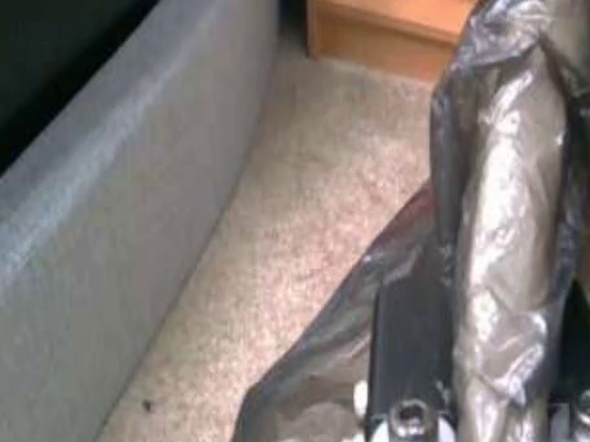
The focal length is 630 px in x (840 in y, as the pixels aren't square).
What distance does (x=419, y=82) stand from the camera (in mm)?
818

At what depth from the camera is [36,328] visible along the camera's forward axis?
18.98 inches

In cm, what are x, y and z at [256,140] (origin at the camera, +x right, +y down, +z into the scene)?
(-4.1, -7.1, 77.1)

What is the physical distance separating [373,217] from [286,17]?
32.0cm

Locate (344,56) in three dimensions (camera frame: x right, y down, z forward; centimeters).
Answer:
(7.0, -16.5, 85.4)

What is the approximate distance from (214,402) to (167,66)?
224 millimetres

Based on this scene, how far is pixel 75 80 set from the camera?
54.0 centimetres

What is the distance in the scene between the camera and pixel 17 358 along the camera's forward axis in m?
0.470

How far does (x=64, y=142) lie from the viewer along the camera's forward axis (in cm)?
50.8

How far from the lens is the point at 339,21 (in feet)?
2.766

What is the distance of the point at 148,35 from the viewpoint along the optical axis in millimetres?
585

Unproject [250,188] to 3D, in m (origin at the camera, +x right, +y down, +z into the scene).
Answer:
(-0.045, -0.027, 0.722)

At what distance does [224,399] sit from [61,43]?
249mm

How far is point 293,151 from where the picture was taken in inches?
29.42

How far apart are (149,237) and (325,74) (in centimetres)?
33.6

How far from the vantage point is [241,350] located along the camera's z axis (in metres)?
0.594

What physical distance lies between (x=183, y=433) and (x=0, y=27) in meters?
0.267

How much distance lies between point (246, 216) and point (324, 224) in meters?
0.083
